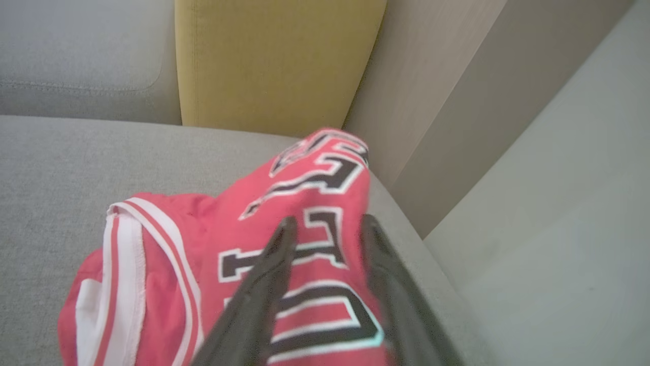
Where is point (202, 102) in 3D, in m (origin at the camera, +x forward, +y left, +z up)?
(0.399, 0.198, 0.163)

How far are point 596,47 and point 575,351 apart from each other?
49.4 centimetres

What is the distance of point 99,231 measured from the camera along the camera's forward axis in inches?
7.25

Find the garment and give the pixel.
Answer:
[177, 244]

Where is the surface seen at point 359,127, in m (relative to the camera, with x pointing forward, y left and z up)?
(0.502, -0.069, 0.152)

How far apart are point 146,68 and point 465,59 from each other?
1.832 ft

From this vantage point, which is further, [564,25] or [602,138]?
[602,138]

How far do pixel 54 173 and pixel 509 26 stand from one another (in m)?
0.505

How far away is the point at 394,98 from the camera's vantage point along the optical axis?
42.2 cm

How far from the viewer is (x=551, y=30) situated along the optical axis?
1.029 feet

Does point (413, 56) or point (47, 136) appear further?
point (413, 56)

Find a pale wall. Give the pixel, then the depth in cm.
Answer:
(533, 204), 45.4 cm

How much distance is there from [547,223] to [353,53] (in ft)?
1.485

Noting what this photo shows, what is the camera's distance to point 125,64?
45.2cm

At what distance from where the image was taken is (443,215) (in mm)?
594

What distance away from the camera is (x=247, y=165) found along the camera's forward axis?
310 millimetres

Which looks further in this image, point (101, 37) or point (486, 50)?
point (101, 37)

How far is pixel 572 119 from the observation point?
1.308 ft

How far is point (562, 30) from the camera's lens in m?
0.319
